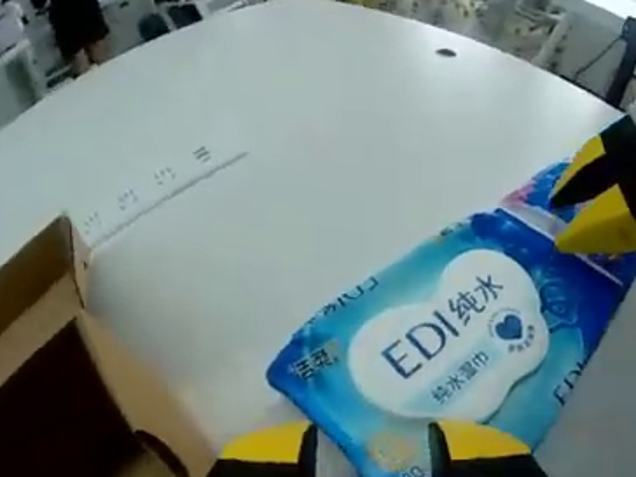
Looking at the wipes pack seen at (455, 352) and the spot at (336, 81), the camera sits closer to the wipes pack seen at (455, 352).
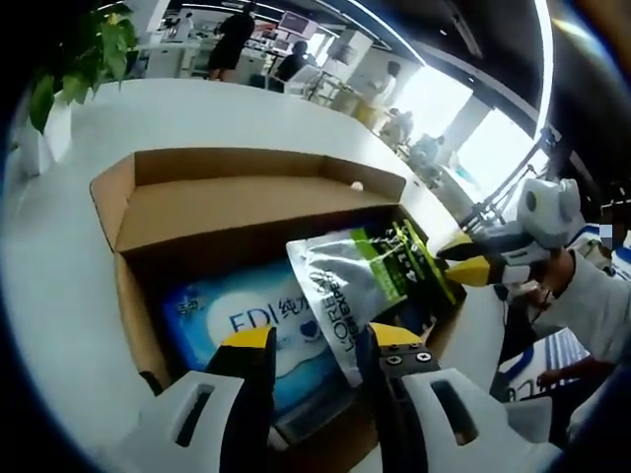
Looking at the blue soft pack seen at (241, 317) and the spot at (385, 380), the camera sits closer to the spot at (385, 380).
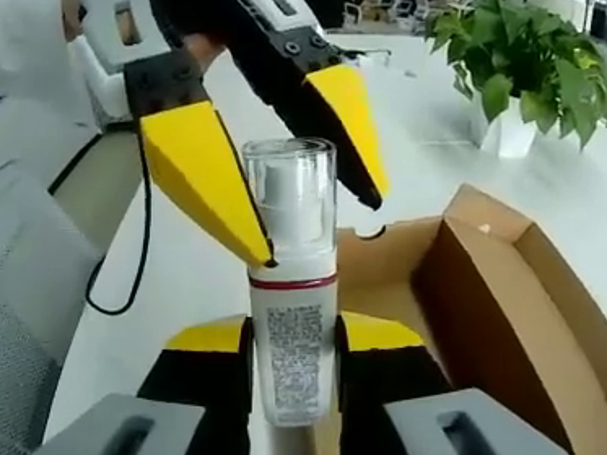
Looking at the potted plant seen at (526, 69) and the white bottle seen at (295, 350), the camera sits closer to the white bottle.
